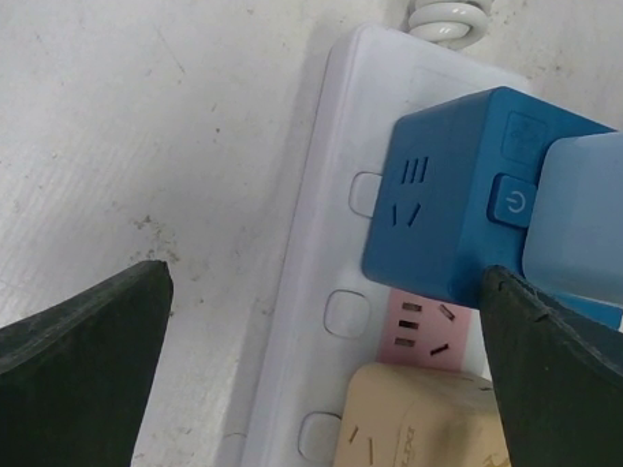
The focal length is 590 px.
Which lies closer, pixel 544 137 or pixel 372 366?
pixel 544 137

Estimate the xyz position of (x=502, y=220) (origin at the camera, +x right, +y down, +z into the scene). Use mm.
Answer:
(50, -3, 151)

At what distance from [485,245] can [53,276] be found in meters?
0.144

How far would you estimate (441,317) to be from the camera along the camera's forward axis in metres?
0.214

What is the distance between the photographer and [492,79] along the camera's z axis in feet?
0.718

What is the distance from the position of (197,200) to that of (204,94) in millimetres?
39

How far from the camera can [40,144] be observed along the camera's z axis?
0.669ft

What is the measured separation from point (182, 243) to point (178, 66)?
0.212ft

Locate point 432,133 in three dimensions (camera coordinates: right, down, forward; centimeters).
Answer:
(3.7, -3.1, 17.7)

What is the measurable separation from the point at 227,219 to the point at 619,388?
167 mm

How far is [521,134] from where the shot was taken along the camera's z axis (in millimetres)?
152

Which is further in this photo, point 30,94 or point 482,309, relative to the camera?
point 30,94

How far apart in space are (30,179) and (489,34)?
192 mm

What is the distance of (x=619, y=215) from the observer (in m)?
0.131

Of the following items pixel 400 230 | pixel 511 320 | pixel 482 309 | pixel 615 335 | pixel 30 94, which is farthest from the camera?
pixel 30 94

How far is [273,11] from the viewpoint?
22.5cm

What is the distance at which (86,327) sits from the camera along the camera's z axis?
0.346ft

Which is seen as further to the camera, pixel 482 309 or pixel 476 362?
pixel 476 362

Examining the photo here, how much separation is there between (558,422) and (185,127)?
0.544ft

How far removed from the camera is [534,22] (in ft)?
0.846

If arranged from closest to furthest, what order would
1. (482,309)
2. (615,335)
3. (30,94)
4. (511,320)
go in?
(615,335) → (511,320) → (482,309) → (30,94)

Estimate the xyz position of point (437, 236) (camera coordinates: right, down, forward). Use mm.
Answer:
(35, 1, 161)

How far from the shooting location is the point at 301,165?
0.229m
